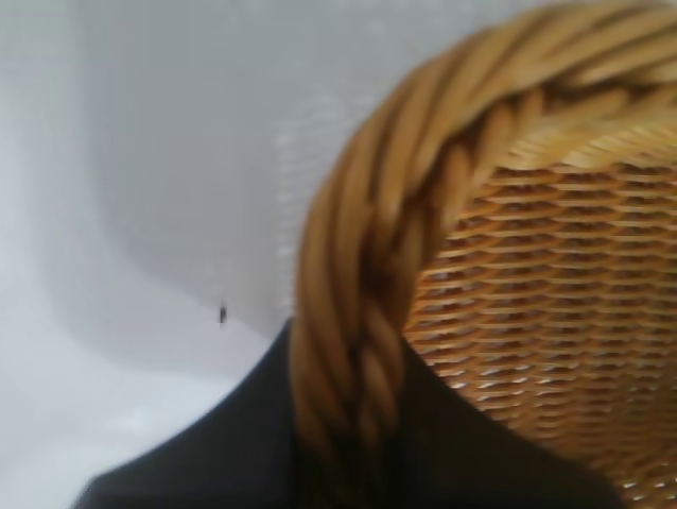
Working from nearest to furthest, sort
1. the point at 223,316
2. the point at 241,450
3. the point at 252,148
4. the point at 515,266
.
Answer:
1. the point at 241,450
2. the point at 515,266
3. the point at 252,148
4. the point at 223,316

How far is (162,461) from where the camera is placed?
2.50 inches

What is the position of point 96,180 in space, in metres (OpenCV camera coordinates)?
(-0.081, -0.025, 0.183)

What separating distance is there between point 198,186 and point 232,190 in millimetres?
12

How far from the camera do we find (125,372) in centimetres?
21.3

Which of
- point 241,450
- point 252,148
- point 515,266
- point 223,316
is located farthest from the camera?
point 223,316

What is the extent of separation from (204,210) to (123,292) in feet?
0.141

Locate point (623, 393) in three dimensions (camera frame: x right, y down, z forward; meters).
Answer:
(0.102, 0.050, 0.195)

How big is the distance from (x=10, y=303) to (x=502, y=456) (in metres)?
0.187

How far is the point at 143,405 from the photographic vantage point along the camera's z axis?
22.0 cm

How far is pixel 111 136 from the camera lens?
7.04 inches

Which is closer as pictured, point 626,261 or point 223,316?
point 626,261

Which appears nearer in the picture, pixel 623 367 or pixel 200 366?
pixel 623 367

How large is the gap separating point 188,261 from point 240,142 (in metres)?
0.048

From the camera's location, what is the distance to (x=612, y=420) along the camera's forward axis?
19.5 cm

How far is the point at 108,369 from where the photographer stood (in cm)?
21.1

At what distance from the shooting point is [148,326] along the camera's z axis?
0.680ft

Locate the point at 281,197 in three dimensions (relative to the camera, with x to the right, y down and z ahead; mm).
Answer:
(-21, -21, 198)

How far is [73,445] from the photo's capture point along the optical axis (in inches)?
8.68

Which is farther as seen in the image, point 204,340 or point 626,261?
point 204,340

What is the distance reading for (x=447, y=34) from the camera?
0.187 m

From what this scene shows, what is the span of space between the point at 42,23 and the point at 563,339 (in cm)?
19.3

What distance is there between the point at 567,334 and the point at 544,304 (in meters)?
0.016
